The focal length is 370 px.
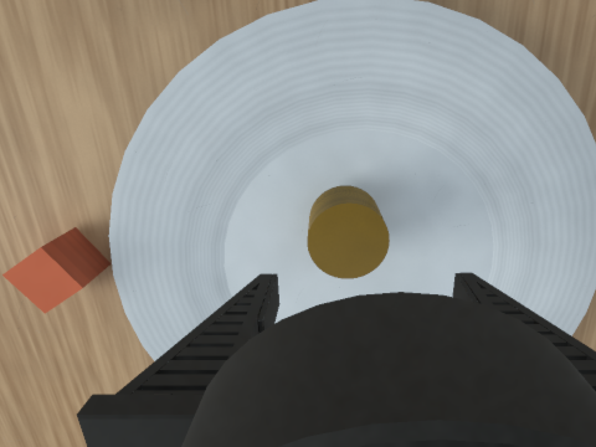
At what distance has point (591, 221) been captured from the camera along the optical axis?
17.8cm

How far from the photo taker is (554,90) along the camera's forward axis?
0.158m

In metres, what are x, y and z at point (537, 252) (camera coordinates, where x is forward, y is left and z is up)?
(0.190, -0.129, -0.016)

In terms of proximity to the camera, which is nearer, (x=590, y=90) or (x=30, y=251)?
(x=590, y=90)

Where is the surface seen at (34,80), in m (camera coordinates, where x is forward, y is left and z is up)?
(0.187, 0.122, 0.067)

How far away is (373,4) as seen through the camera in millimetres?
152

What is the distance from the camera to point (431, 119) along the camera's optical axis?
173mm

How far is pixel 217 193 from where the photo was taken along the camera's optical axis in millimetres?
193

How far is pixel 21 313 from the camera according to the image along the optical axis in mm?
234

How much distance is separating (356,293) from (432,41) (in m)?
0.134

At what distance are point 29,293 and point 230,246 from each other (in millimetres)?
99

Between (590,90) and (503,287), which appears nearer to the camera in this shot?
(590,90)

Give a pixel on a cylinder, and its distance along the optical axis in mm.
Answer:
(347,232), 167 mm

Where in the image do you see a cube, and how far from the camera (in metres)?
(57, 270), 0.191 metres

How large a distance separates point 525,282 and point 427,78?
4.89 inches

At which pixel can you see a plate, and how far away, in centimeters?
(378, 127), 17.8 centimeters

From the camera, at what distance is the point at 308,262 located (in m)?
0.207

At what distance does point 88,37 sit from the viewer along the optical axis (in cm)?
17.9

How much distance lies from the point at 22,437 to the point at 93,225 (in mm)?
173
